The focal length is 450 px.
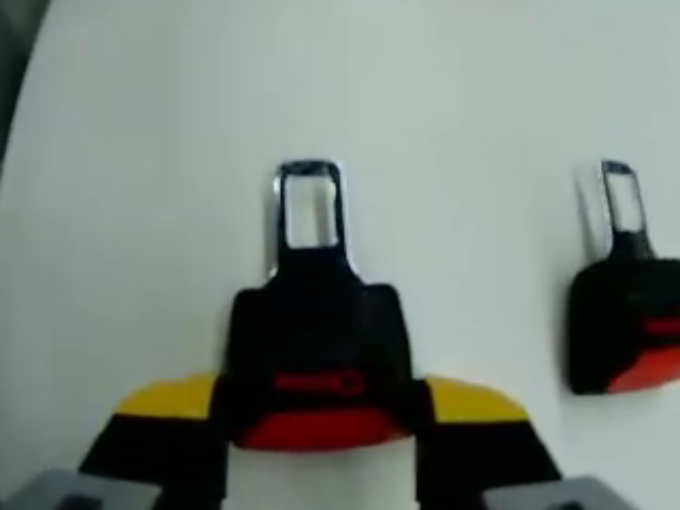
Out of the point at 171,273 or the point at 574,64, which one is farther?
the point at 574,64

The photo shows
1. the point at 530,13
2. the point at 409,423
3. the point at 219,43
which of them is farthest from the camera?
the point at 530,13

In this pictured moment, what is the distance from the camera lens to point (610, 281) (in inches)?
5.08

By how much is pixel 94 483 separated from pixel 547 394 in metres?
0.138

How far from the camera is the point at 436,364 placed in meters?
0.141

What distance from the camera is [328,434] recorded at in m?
0.114

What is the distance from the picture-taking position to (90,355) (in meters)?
0.130

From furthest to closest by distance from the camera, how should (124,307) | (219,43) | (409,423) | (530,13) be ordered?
(530,13) → (219,43) → (124,307) → (409,423)

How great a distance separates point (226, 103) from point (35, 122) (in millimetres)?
84

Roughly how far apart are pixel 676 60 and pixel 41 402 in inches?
13.83

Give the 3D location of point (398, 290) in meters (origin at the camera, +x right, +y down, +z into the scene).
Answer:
(0.019, 0.012, 0.146)

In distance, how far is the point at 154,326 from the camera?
0.444 feet

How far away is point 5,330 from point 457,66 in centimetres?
20.6

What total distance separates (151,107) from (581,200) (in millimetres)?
173

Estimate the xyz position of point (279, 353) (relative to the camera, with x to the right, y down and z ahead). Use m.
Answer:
(-0.016, 0.026, 0.117)

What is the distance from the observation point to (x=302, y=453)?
0.130 metres

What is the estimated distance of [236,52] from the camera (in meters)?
0.166

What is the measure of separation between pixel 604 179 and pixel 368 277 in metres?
0.102

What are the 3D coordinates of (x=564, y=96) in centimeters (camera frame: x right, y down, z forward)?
(10.2, -6.7, 17.5)

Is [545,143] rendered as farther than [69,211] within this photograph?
Yes

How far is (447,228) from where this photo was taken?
15.3 centimetres

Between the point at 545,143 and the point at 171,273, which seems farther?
the point at 545,143

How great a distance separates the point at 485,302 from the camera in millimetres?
147
